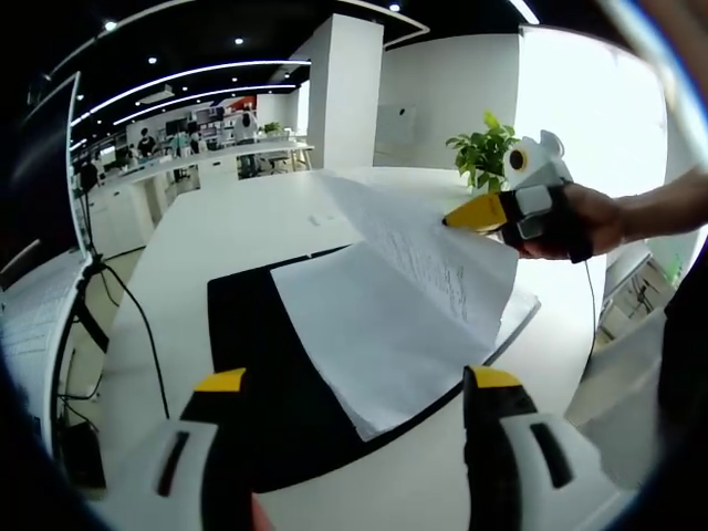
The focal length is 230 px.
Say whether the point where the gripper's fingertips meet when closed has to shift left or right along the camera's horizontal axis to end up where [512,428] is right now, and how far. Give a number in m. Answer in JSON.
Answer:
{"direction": "right", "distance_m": 0.049}

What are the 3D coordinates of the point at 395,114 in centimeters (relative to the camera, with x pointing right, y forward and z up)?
(57.1, 291.8, 224.7)

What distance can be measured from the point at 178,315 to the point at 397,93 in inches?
149.03

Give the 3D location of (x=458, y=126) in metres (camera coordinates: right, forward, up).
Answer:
(1.241, 2.292, 1.698)

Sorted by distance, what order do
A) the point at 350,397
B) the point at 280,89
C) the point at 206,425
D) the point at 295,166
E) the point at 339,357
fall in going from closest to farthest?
the point at 206,425 < the point at 350,397 < the point at 339,357 < the point at 295,166 < the point at 280,89

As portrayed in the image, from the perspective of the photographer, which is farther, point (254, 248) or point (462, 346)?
point (254, 248)

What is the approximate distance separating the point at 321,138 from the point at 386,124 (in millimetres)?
1219

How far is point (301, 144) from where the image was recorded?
7.786 feet

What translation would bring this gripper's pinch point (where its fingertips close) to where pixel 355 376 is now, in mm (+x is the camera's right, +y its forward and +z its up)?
(-5, 105, -56)

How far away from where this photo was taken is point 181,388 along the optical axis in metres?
0.18

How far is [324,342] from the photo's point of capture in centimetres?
25.7

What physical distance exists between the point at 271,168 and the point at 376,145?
1.94 meters

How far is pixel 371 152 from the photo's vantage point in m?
2.93

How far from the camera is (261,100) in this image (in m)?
5.19

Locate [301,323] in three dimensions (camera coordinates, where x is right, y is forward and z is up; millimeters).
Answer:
(-69, 279, -72)

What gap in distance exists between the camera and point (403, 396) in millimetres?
202

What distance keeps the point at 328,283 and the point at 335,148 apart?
2.75 metres

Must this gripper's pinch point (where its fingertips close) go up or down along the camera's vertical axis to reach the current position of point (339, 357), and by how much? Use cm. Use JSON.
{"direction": "down", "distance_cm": 4.2}

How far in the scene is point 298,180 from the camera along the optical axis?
86.0cm

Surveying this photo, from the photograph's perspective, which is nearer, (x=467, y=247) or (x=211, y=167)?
(x=467, y=247)

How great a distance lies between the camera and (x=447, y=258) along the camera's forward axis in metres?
0.18

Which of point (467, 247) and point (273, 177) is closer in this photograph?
point (467, 247)

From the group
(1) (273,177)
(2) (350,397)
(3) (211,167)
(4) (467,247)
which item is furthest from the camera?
(3) (211,167)

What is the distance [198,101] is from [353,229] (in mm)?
7465

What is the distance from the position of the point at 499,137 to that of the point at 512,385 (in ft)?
3.09

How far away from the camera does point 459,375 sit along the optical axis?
218 mm

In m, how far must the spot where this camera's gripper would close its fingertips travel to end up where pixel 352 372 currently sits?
0.12
